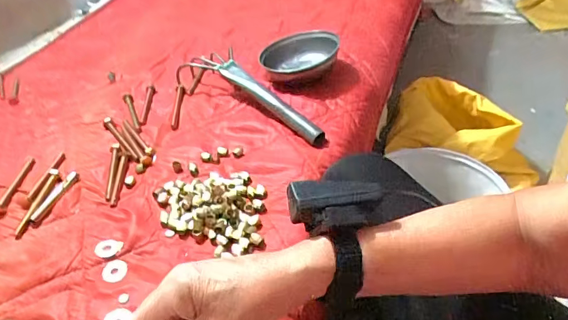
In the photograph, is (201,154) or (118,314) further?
(201,154)

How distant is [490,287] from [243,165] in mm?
323

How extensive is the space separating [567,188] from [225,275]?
9.98 inches

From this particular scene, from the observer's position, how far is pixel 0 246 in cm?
49.1

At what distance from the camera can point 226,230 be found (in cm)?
46.6

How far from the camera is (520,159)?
1054mm

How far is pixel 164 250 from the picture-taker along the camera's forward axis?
46.5cm

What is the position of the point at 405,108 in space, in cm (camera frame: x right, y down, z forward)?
(31.7, -13.4, 108.9)

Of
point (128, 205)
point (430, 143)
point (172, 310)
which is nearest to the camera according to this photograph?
point (172, 310)

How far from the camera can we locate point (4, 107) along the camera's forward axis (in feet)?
2.466

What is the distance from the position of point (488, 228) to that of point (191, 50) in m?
0.660

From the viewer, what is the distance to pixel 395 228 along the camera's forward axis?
320 millimetres

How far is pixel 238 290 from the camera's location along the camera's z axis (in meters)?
0.272

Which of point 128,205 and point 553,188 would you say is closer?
point 553,188

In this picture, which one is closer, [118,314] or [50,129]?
[118,314]

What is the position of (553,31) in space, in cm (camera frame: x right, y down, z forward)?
(126.6, -60.4, 196.4)

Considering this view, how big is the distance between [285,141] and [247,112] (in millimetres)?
97

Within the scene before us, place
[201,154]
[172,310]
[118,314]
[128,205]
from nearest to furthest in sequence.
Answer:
[172,310], [118,314], [128,205], [201,154]

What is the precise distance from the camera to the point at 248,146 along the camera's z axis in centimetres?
58.7

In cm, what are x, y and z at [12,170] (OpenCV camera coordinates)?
(-38.6, 1.5, 59.4)

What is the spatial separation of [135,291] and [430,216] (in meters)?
0.298

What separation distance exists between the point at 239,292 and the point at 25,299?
0.956ft

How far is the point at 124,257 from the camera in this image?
1.505 ft
